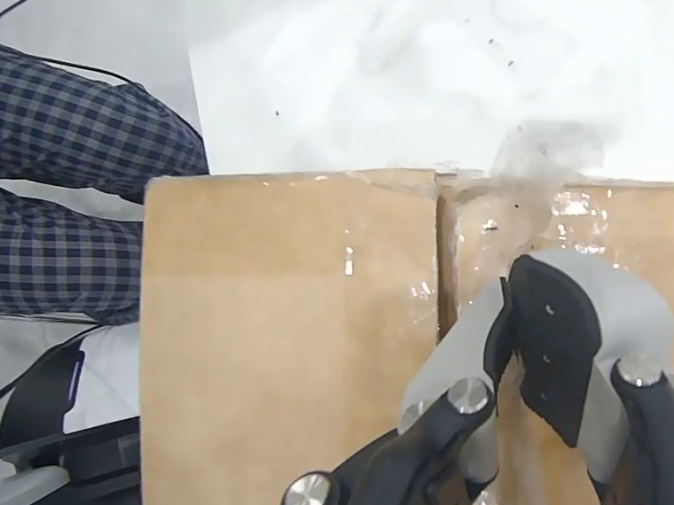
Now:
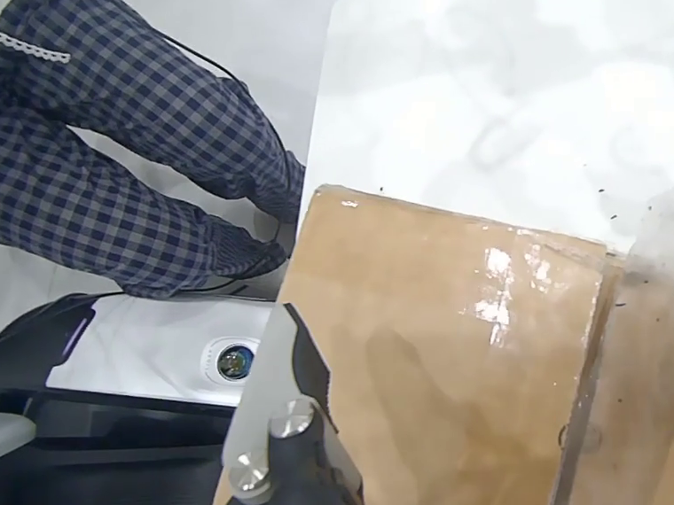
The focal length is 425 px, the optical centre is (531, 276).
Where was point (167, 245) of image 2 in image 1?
[119, 261]
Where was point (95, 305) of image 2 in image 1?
[82, 346]
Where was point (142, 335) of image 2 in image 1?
[131, 358]
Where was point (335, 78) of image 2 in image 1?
[206, 28]
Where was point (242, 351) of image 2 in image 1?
hidden
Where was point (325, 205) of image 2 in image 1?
moved
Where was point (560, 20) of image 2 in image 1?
out of view
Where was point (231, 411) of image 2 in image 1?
hidden
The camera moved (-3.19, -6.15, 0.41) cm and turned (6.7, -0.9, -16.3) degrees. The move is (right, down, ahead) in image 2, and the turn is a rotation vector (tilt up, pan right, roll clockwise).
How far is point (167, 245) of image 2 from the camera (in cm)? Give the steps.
Same point in image 1: (119, 261)
Lens distortion: too large to triangulate
Estimated depth ≈ 53.5 cm
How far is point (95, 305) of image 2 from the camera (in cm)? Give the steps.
Same point in image 1: (82, 346)
Lens distortion: too large to triangulate
Estimated depth ≈ 59.8 cm
